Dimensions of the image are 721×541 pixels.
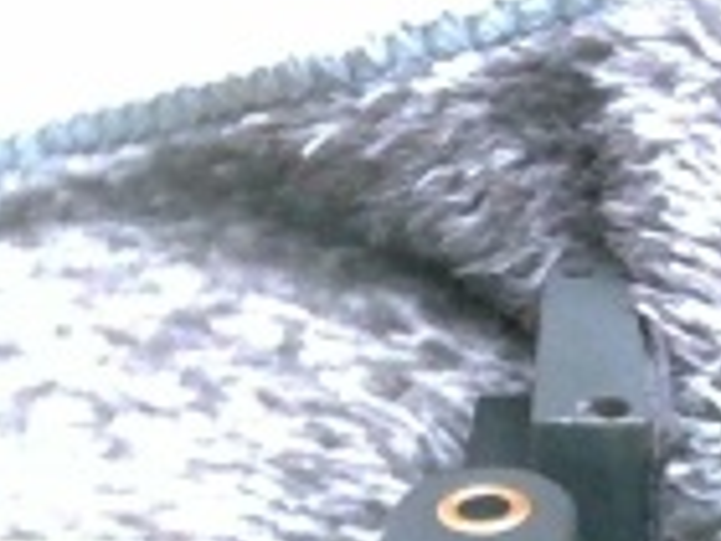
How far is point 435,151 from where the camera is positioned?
12.5 centimetres

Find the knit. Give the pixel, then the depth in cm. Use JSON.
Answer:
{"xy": [702, 419], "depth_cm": 9.6}

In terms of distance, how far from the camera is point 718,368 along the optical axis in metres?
0.097

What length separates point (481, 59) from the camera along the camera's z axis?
0.119 meters

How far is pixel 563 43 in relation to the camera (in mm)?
112

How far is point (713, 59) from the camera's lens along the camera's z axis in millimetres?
106

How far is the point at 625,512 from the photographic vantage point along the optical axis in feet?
0.271

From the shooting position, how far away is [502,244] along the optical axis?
12.4 cm

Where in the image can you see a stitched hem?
[172, 121]

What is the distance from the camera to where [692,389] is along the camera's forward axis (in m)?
0.097
